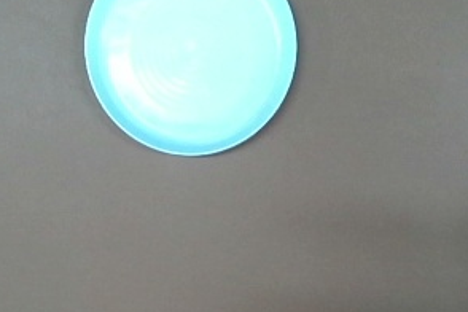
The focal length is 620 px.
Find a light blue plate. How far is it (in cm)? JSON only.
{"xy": [188, 32], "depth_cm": 54.7}
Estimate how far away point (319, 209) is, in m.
0.574
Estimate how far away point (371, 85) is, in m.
0.556
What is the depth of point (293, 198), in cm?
57.3
